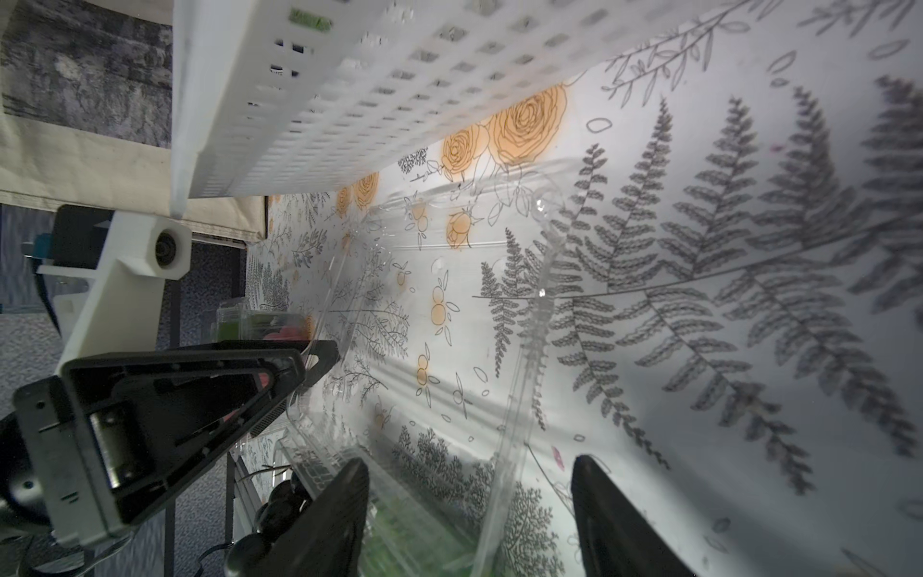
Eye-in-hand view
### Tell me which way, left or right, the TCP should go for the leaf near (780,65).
right

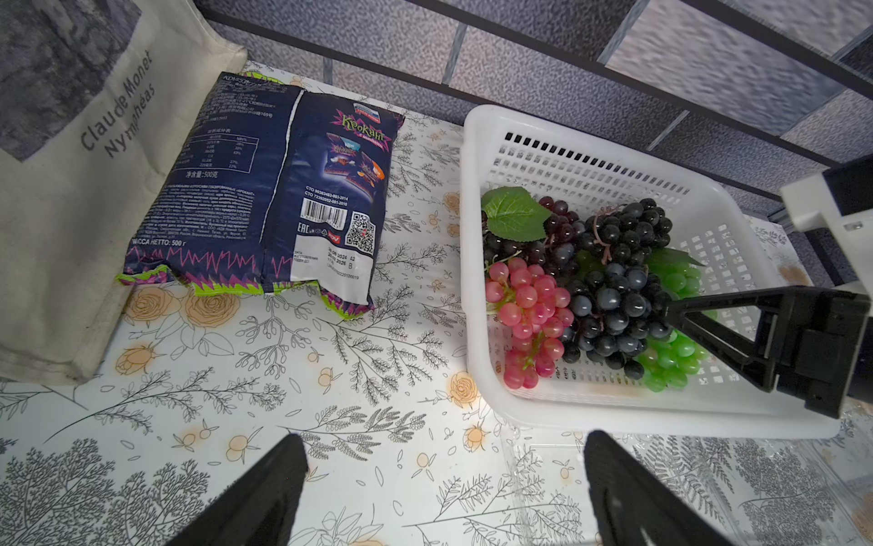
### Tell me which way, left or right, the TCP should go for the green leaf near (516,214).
right

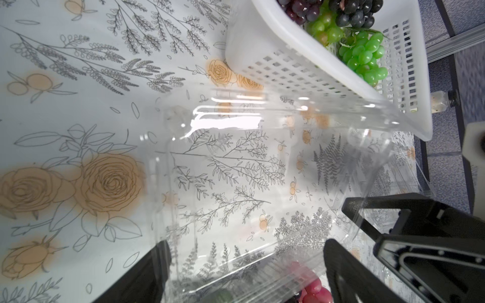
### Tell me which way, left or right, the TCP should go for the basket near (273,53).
right

